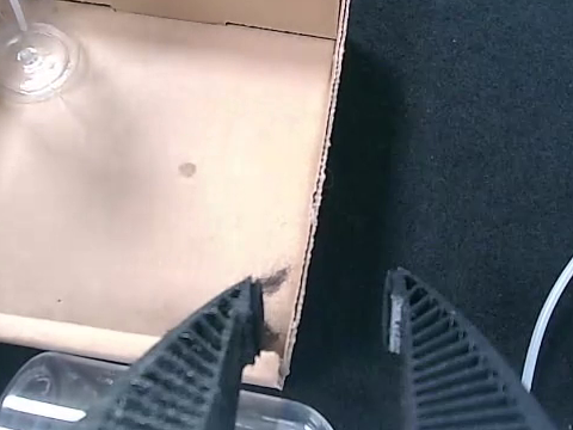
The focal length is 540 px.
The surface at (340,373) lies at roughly 18 cm from the camera.
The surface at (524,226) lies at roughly 20 cm from the camera.
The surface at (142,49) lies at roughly 23 cm from the camera.
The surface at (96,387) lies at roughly 16 cm from the camera.
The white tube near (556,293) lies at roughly 19 cm from the camera.
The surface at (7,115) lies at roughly 23 cm from the camera.
